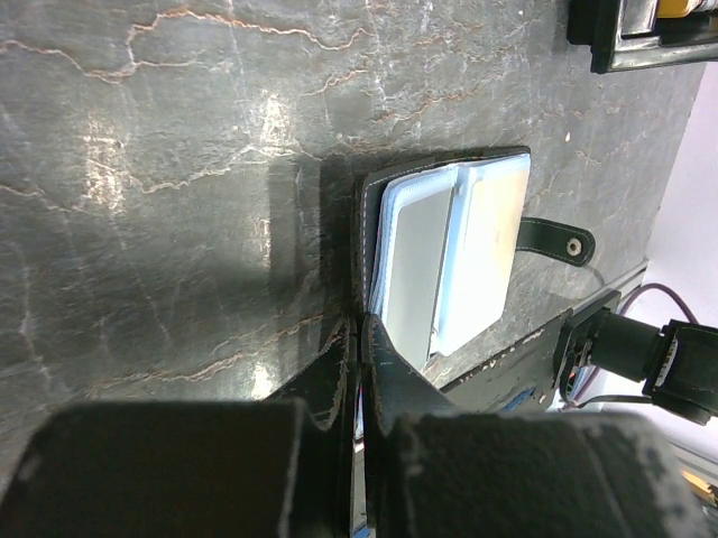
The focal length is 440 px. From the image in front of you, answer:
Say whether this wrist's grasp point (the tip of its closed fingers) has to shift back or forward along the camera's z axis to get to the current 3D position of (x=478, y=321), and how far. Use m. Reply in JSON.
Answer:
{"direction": "forward", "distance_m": 0.070}

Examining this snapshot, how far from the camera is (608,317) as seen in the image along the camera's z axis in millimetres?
472

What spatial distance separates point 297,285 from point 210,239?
3.7 cm

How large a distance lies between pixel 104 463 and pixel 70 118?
0.270 ft

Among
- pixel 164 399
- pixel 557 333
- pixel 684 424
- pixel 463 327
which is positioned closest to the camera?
pixel 164 399

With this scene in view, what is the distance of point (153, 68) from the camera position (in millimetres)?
95

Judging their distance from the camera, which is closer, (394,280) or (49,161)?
(49,161)

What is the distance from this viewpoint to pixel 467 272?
19.3 centimetres

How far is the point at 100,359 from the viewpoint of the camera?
106 millimetres

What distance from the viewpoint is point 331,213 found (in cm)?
14.9

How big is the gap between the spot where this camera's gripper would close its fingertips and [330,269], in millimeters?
24

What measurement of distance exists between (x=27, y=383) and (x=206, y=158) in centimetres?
6.5

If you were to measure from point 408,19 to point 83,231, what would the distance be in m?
0.121

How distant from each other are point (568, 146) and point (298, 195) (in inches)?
9.08

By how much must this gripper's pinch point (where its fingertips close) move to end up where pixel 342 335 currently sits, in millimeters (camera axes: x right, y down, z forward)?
(-4, -1, -27)

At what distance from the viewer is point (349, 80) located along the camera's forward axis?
13.7 cm

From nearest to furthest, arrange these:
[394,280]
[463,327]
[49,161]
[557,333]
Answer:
[49,161] → [394,280] → [463,327] → [557,333]

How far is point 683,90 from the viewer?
0.525m

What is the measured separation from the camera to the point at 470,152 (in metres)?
0.199

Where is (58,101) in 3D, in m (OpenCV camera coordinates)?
(-0.060, -0.033, 0.085)

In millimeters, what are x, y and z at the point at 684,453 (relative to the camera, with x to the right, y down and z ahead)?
(510, 293, 695)

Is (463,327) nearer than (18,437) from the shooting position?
No

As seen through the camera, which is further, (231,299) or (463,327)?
(463,327)

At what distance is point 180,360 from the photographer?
122mm

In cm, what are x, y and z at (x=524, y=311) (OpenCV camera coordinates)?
(11.8, 3.0, 32.8)

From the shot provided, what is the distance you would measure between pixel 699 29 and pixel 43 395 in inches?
11.85

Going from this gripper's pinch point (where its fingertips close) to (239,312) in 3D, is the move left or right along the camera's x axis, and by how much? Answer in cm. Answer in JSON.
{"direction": "left", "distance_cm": 3.6}
